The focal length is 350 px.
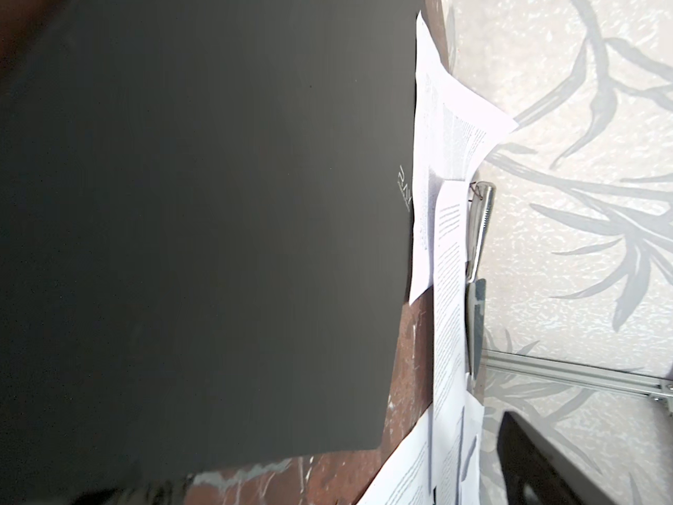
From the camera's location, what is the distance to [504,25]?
38.2 cm

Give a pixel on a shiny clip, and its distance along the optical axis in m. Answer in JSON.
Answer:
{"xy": [482, 224], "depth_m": 0.507}

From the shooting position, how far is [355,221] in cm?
18.7

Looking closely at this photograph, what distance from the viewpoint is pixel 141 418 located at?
8.9 centimetres

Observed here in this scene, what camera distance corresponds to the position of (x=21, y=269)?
0.066 m

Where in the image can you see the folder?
[167,192]

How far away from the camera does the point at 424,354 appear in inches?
13.26

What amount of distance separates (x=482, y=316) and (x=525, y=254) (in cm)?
17.2

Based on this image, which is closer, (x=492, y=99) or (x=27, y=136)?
(x=27, y=136)

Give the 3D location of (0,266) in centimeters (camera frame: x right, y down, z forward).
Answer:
(-6.0, 0.2, 6.3)

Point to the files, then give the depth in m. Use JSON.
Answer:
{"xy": [443, 138], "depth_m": 0.369}

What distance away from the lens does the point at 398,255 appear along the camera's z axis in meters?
0.253

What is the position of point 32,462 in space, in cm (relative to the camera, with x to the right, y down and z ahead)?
(-5.8, 3.7, 7.0)

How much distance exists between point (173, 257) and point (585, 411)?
96.0 cm

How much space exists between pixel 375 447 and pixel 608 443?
0.779 m

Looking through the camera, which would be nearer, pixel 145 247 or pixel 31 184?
pixel 31 184

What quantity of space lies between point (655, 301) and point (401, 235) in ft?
2.045

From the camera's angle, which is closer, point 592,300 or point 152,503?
point 152,503

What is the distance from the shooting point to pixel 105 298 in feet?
0.261

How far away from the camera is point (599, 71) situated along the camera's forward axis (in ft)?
1.263
